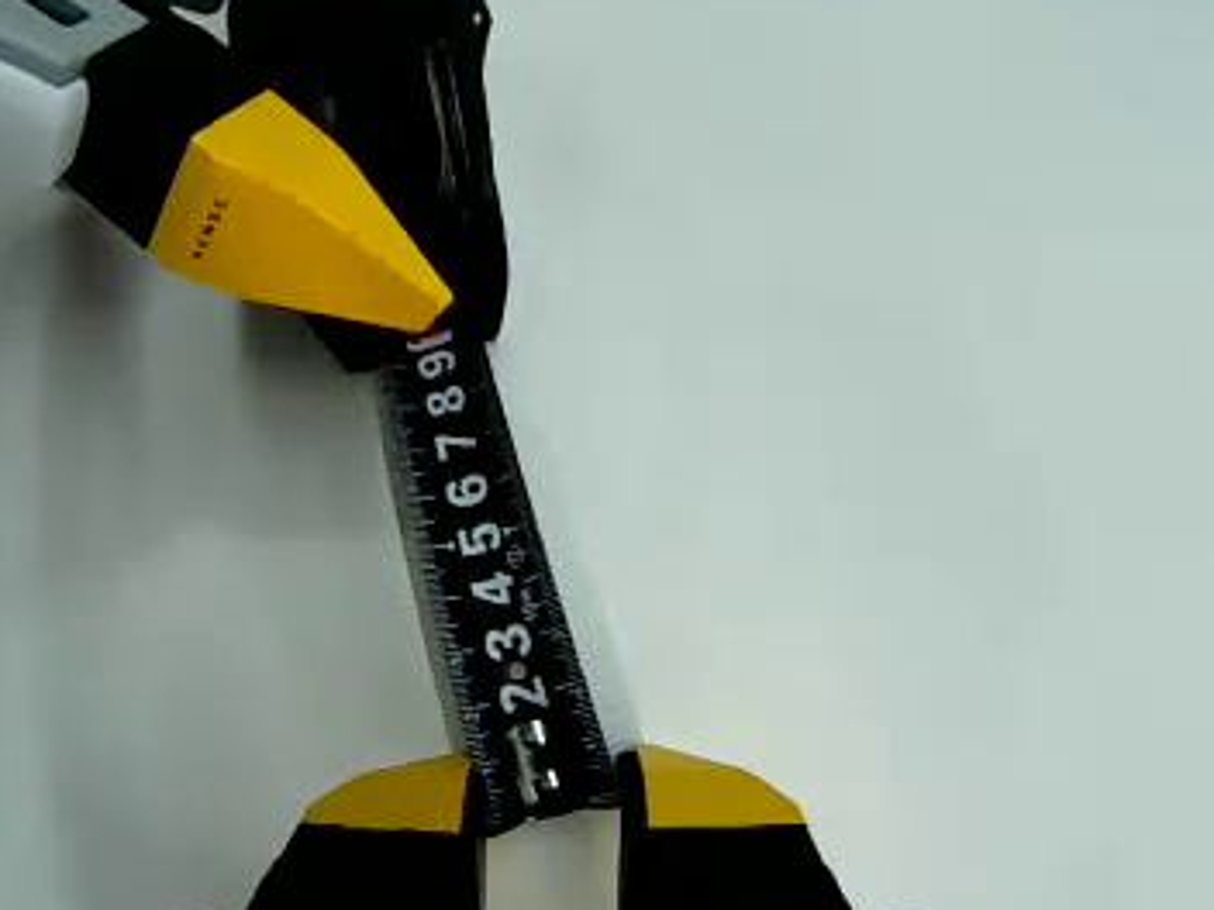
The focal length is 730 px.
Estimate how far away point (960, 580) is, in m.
0.140
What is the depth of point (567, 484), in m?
0.151
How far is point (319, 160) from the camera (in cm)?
10.8
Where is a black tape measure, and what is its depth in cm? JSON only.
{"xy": [512, 670], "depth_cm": 11.4}
